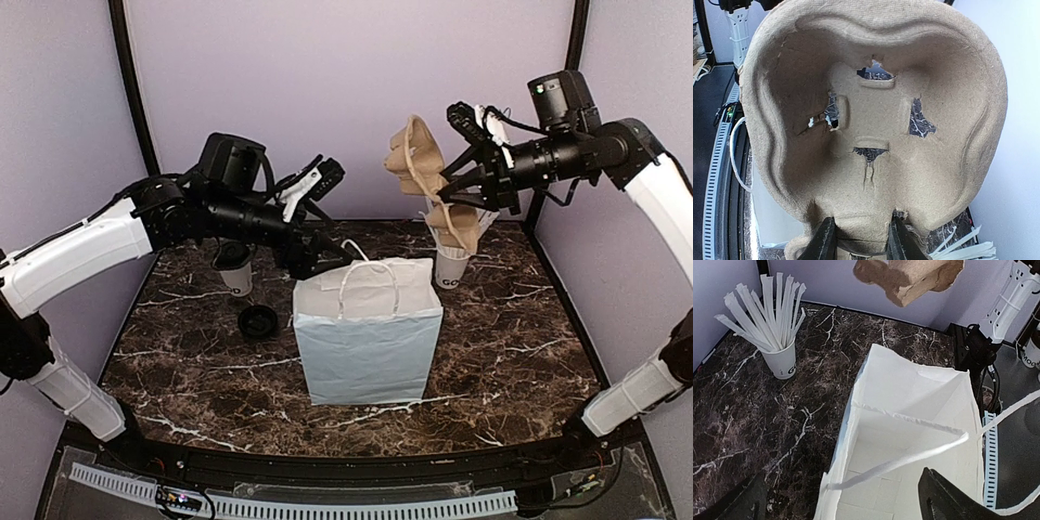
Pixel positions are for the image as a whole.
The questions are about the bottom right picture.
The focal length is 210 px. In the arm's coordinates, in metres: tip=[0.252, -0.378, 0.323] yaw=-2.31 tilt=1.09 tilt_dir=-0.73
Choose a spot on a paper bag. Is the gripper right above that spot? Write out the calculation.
Paper bag: at (911, 403)
Spot straight below the gripper: (843, 508)
Offset right in the picture ≈ 0.085 m
Offset up in the picture ≈ 0.111 m
Picture right, in the arm's axes = (cos(yaw), sin(yaw)) = (cos(-2.31), sin(-2.31)) = (-0.674, -0.739)
Picture up, in the arm's axes = (-sin(yaw), cos(yaw)) = (0.739, -0.674)
Move = offset right × picture right + offset up × picture up = 0.085 × (-0.674, -0.739) + 0.111 × (0.739, -0.674) = (0.025, -0.138) m
Goal = tip + move = (0.252, -0.378) + (0.025, -0.138) = (0.277, -0.516) m
Length of the move = √(0.025² + (-0.138)²) = 0.140 m
Lined up (within 0.02 m)? 0.140 ≥ 0.02, so no
